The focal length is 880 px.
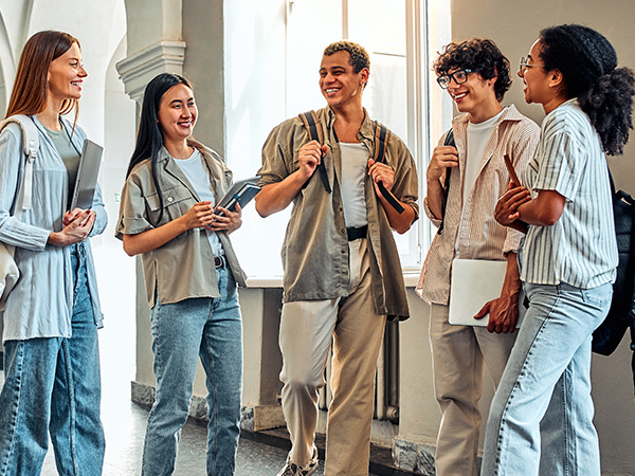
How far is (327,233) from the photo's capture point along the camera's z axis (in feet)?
10.7

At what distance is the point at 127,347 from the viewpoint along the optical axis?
372 inches

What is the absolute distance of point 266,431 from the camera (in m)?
5.42

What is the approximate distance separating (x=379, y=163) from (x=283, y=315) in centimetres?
69

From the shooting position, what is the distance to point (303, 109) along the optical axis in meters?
5.98

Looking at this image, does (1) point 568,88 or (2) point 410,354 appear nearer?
(1) point 568,88

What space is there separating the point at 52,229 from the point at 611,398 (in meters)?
2.13

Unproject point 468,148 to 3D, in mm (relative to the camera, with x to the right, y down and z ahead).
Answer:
(530, -314, 3122)

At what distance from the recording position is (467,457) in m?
3.01

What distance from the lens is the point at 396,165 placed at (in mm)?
3425

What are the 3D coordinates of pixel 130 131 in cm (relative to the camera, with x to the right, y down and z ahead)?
(-226, -129, 1066)

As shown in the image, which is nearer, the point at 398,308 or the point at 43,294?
the point at 43,294

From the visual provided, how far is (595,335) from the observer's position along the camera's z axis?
2653 mm

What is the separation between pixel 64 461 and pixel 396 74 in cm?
299

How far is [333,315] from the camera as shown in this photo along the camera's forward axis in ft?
10.8

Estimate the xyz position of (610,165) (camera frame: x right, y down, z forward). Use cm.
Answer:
(111, -27, 337)

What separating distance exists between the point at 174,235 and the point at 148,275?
22 centimetres

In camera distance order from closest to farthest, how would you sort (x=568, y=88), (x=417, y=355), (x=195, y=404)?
(x=568, y=88) → (x=417, y=355) → (x=195, y=404)

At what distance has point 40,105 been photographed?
2880 mm

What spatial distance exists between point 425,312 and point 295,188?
1255 millimetres

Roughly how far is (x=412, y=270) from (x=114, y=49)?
555cm

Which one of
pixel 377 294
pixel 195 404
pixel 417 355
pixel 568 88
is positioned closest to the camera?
pixel 568 88

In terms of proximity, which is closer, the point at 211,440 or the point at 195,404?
the point at 211,440
